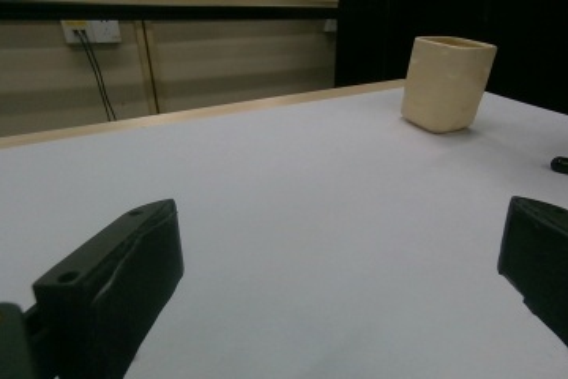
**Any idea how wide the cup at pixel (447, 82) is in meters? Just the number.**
0.098

